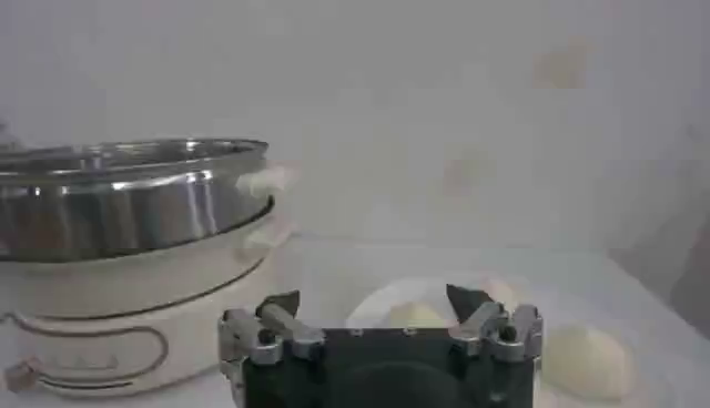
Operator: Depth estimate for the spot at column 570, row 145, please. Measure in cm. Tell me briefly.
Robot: The spot at column 570, row 145 sits 61.5 centimetres from the camera.
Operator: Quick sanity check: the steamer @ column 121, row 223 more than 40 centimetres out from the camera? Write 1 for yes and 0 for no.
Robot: 0
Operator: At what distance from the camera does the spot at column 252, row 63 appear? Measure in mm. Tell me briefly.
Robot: In camera coordinates, the spot at column 252, row 63 has a depth of 687 millimetres.
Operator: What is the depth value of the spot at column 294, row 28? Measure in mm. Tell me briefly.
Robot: The camera is separated from the spot at column 294, row 28 by 652 millimetres.
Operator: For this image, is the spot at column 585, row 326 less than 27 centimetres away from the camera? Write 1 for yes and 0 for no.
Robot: 0
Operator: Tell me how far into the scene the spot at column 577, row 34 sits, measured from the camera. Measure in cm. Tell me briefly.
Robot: The spot at column 577, row 34 is at a depth of 56.6 centimetres.
